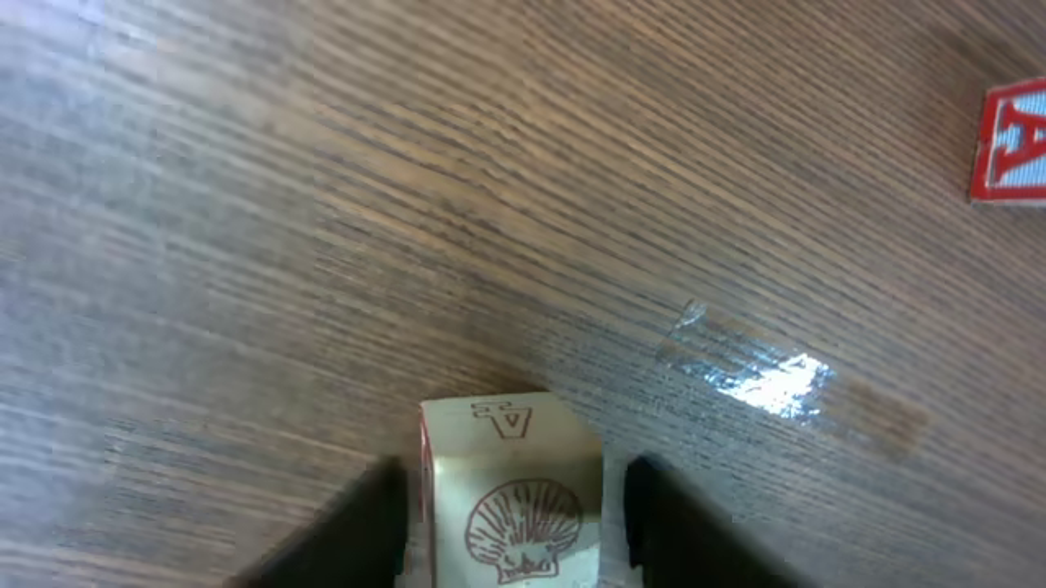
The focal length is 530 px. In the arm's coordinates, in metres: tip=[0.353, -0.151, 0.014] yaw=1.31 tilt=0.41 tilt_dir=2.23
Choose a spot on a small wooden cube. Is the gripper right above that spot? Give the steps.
Small wooden cube: at (509, 521)
Going straight down, the gripper lands at: (519, 483)
Gap right in the picture ≈ -0.003 m
Gap up in the picture ≈ -0.004 m
Picture right, in the arm's axes = (cos(yaw), sin(yaw)) = (cos(1.31), sin(1.31)) = (0.258, 0.966)
Picture up, in the arm's axes = (-sin(yaw), cos(yaw)) = (-0.966, 0.258)
Move = gap right · picture right + gap up · picture up = -0.003 · (0.258, 0.966) + (-0.004) · (-0.966, 0.258) = (0.003, -0.004) m
New position = tip + move = (0.353, -0.151) + (0.003, -0.004) = (0.356, -0.155) m
Distance to move = √(0.003² + (-0.004)²) = 0.005 m
Lined up (within 0.02 m)? 0.005 < 0.02, so yes
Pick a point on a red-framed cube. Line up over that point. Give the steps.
Red-framed cube: at (1012, 139)
Going straight down, the gripper lands at: (519, 483)
Gap right in the picture ≈ 0.134 m
Gap up in the picture ≈ 0.070 m
Picture right, in the arm's axes = (cos(yaw), sin(yaw)) = (cos(1.31), sin(1.31)) = (0.258, 0.966)
Picture up, in the arm's axes = (-sin(yaw), cos(yaw)) = (-0.966, 0.258)
Move = gap right · picture right + gap up · picture up = 0.134 · (0.258, 0.966) + 0.070 · (-0.966, 0.258) = (-0.033, 0.148) m
New position = tip + move = (0.353, -0.151) + (-0.033, 0.148) = (0.320, -0.003) m
Distance to move = √((-0.033)² + 0.148²) = 0.152 m
Lined up to begin with (within 0.02 m)? 0.152 ≥ 0.02, so no
